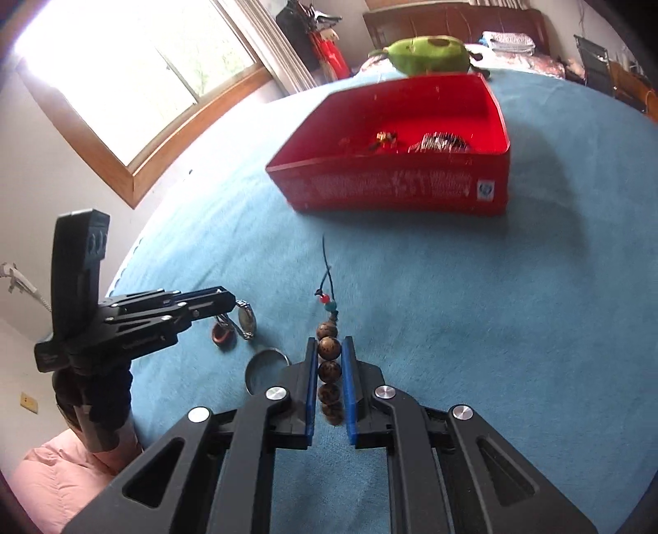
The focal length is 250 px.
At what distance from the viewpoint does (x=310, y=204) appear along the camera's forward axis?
0.276 metres

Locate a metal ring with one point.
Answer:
(265, 367)

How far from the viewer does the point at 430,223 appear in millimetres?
209

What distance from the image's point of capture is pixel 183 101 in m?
1.139

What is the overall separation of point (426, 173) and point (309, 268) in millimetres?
137

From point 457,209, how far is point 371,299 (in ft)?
0.367

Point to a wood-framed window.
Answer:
(156, 82)

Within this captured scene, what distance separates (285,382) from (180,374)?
234mm

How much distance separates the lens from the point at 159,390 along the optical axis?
24.9 cm

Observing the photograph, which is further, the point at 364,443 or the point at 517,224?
the point at 517,224

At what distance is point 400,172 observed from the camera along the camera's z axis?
0.625ft

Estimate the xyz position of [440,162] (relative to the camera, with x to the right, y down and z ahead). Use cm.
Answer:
(8.5, -9.1, 16.5)

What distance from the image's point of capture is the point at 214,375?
22.5cm

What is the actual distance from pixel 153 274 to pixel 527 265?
55.4cm

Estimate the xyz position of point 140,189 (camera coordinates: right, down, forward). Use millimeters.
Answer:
(-1039, -508, 1050)

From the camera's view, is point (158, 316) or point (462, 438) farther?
point (158, 316)

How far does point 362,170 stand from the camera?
0.670 feet

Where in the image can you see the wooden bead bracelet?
[329,371]

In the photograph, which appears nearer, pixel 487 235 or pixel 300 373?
pixel 300 373

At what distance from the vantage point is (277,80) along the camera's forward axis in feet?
4.951
